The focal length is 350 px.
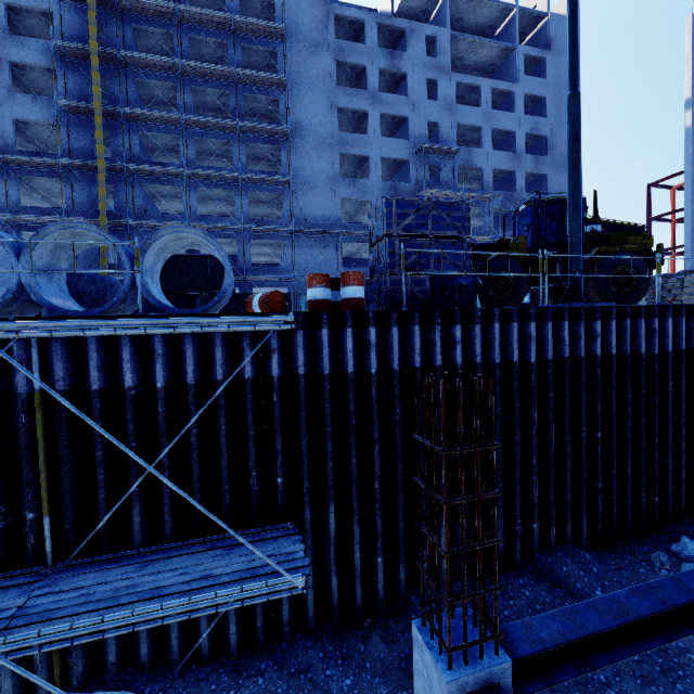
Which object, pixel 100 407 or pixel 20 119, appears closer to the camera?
pixel 100 407

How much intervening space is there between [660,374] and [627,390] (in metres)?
1.42

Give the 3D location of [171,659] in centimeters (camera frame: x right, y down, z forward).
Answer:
(-320, 571, 633)

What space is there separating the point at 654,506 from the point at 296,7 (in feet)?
135

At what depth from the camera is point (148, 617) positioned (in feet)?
15.4

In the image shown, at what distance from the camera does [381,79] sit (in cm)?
3400

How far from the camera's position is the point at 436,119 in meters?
33.4

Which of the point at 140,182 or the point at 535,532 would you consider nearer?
the point at 535,532

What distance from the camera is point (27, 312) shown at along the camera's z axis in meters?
6.73

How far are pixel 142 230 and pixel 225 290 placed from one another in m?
25.7

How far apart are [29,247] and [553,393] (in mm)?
11296

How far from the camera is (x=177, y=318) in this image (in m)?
4.70

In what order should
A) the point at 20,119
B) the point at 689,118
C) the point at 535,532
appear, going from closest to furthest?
the point at 535,532 < the point at 20,119 < the point at 689,118

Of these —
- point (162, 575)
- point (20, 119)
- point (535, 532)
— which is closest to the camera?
point (162, 575)

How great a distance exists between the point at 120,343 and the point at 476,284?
10.4 meters

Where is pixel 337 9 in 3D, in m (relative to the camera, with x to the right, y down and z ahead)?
(-0.81, -29.81, 30.62)

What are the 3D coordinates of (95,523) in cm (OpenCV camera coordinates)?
(-435, 305, 601)

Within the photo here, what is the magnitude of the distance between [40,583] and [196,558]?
7.43 feet

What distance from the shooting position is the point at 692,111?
121ft

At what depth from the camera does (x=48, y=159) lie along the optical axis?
24125 millimetres

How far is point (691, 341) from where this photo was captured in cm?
967

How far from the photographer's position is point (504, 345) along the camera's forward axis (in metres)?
8.15

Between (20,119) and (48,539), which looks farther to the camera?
(20,119)
